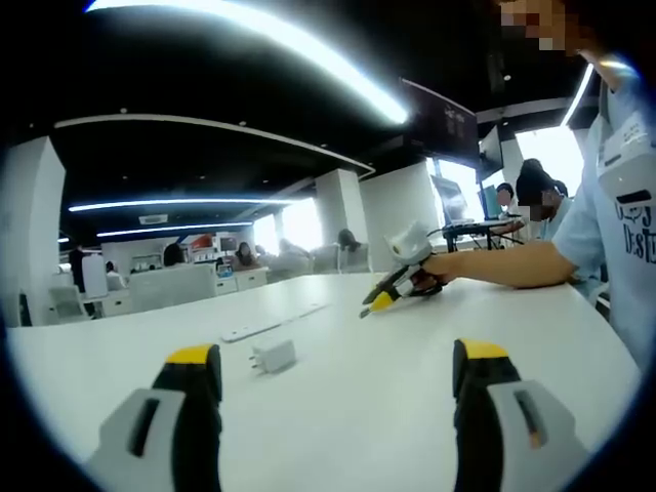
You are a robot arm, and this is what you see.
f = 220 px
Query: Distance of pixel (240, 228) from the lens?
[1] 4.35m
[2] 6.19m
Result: [2]
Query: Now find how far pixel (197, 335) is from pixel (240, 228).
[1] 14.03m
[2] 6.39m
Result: [2]
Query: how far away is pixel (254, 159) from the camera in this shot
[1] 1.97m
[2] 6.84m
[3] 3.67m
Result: [3]
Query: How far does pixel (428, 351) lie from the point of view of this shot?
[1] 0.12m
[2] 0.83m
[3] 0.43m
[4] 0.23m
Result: [4]
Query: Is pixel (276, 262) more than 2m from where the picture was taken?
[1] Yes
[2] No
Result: [1]
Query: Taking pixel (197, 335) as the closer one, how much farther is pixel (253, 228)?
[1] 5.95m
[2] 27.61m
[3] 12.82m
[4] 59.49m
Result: [1]
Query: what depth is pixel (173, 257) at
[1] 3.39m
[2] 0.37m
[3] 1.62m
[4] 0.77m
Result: [3]
